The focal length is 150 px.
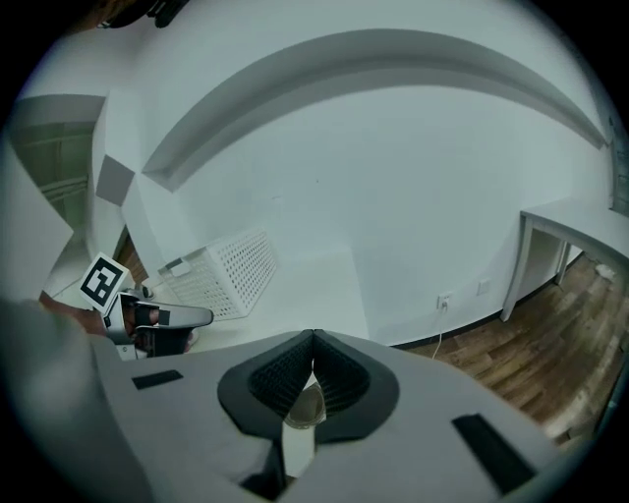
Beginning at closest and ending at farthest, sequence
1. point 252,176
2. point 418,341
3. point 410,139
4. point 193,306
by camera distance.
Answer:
1. point 193,306
2. point 410,139
3. point 252,176
4. point 418,341

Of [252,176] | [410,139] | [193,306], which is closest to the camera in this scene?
[193,306]

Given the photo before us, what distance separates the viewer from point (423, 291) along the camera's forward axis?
59.2cm

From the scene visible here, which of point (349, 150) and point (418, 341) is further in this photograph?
point (418, 341)

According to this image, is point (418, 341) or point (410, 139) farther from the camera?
point (418, 341)

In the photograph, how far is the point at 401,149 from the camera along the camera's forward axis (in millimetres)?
406

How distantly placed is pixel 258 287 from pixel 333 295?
9.61 inches

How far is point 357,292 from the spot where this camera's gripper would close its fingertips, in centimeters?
25.5

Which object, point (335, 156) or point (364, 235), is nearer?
point (335, 156)

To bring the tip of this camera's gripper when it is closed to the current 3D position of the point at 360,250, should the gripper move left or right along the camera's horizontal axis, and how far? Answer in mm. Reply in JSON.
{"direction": "right", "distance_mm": 184}

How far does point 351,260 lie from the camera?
1.592ft

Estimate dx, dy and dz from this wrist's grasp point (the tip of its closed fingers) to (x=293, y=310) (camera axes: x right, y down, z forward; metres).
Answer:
(-0.046, 0.087, 0.241)

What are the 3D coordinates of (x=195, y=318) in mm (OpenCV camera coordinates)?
(-157, 85, 153)

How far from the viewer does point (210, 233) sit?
649 millimetres

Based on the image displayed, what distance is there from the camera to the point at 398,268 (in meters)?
0.572

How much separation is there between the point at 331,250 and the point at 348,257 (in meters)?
0.095

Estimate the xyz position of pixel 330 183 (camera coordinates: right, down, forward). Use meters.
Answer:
(0.055, -0.250, 0.493)

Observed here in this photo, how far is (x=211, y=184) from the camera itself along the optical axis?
552mm

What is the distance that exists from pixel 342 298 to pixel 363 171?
42.0 centimetres

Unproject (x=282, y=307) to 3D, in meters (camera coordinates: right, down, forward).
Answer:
(-0.086, 0.142, 0.371)

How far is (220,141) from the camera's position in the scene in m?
0.474

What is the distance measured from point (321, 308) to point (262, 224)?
1.420ft

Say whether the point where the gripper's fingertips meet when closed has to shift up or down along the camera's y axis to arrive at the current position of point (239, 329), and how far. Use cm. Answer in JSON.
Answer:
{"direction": "down", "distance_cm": 14.2}

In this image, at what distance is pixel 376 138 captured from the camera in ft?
1.334

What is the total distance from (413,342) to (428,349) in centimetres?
12.7

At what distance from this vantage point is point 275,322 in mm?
325

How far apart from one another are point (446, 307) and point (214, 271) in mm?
997
